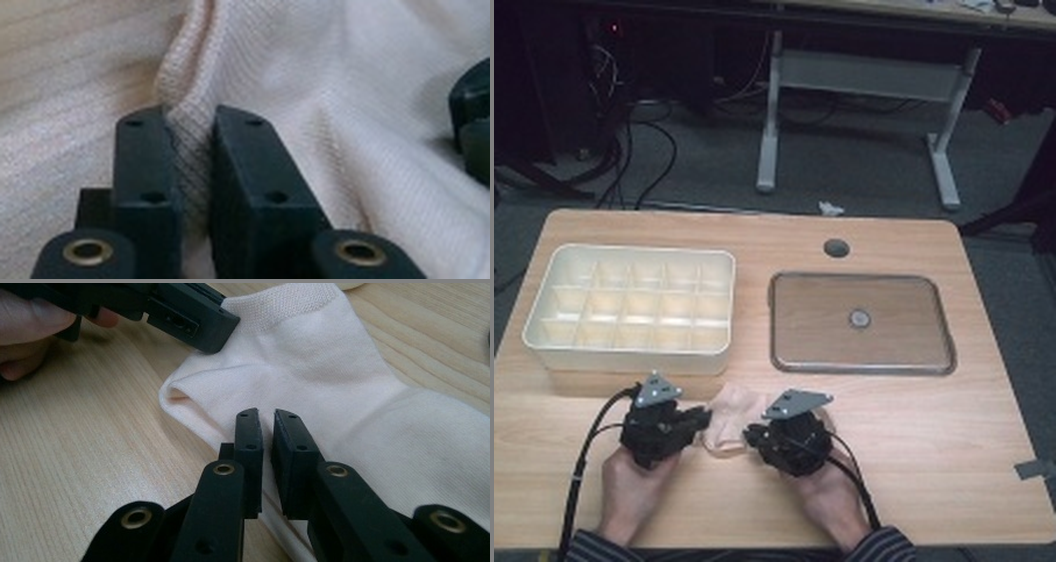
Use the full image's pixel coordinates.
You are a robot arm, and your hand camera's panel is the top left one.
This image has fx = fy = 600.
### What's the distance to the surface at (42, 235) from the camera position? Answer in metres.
It's about 0.101 metres away.

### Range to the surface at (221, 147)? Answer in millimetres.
91 millimetres, roughly.

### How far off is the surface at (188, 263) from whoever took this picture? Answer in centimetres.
Somewhere near 9.5 centimetres.

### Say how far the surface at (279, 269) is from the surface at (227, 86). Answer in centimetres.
roughly 3.7 centimetres

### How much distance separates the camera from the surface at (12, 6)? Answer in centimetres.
12.3 centimetres, roughly.

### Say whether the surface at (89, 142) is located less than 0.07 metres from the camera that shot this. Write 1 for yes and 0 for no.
0

